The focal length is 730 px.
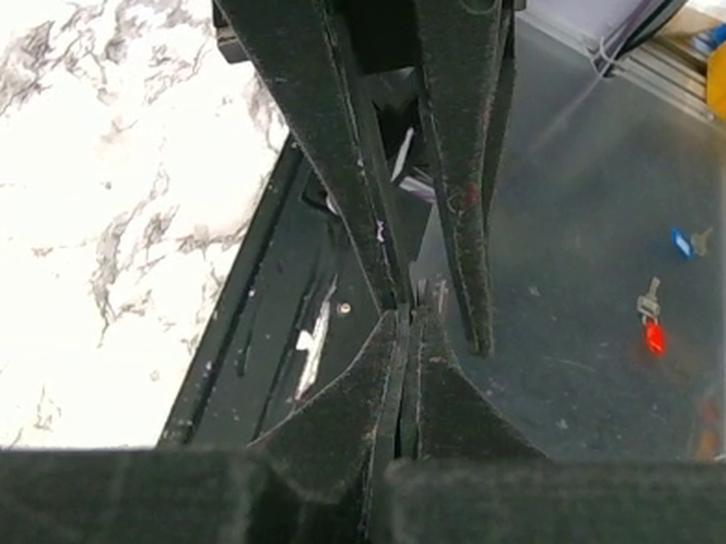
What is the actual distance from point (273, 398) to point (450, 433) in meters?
0.477

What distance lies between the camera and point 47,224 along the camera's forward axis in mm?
541

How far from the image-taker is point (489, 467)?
0.033 m

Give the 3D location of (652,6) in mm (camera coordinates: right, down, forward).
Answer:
(326, -299, 772)

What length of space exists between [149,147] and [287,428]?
0.541 m

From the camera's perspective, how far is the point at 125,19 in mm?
634

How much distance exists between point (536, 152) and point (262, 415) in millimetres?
404

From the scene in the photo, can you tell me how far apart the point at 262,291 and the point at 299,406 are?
0.095 m

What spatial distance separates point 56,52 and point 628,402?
1.907 feet

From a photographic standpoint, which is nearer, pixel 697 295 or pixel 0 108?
pixel 0 108

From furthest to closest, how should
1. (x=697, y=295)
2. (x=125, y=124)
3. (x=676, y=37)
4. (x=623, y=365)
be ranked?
(x=676, y=37)
(x=697, y=295)
(x=623, y=365)
(x=125, y=124)

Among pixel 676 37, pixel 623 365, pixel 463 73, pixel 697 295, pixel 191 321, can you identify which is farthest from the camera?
pixel 676 37

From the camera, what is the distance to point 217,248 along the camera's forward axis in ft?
1.908

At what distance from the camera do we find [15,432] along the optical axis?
483mm

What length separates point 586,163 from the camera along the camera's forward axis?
77.6 cm

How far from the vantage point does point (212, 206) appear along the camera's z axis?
594mm

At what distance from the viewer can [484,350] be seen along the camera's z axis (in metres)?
0.160

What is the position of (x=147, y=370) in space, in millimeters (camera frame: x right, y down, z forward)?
(-148, 68, 526)

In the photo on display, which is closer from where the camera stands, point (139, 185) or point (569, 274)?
point (139, 185)

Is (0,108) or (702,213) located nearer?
(0,108)

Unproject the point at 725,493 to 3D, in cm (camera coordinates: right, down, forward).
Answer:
(1.6, 1.0, 3.1)

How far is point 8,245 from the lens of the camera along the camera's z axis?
0.525 metres
